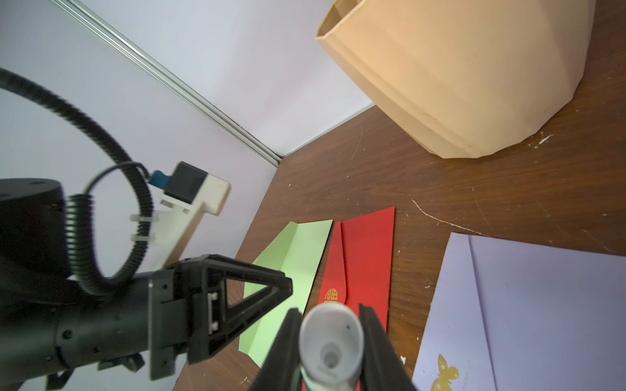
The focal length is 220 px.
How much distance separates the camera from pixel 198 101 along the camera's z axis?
2.229 feet

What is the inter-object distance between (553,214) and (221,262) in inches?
11.04

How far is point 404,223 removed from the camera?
28.5cm

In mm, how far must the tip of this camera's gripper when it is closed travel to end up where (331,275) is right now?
242

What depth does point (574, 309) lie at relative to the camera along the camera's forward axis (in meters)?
0.14

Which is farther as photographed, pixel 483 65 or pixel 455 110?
pixel 455 110

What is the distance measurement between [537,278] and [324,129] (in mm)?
559

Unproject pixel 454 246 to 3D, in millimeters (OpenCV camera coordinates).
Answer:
(135, 47, 221)

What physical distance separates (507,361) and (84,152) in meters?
0.83

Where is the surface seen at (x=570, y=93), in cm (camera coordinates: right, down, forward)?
(22.9, -8.9, 19.7)

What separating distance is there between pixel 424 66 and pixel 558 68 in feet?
0.36

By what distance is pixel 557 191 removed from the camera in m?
0.18

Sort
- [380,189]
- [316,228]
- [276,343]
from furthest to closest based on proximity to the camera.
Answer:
[316,228] → [380,189] → [276,343]

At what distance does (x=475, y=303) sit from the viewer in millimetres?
185

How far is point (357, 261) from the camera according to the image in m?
0.31

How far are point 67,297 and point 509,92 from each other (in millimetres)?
367

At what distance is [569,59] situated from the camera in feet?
0.56

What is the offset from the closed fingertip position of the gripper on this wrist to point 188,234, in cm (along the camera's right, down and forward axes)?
(-11.7, -2.0, 9.2)

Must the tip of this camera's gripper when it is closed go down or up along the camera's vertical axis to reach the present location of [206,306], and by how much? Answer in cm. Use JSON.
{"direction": "down", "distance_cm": 2.7}

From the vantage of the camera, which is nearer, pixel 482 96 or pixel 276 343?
pixel 276 343

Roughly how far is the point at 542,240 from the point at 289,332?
0.22m

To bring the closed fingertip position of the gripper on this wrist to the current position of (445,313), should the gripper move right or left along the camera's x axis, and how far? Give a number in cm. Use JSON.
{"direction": "right", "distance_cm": 11.1}

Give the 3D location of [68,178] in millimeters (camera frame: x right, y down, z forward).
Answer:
(-595, -42, 503)

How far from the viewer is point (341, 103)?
543 millimetres

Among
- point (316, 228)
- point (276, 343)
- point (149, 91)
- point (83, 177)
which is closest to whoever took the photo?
point (276, 343)

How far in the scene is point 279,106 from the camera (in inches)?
24.29
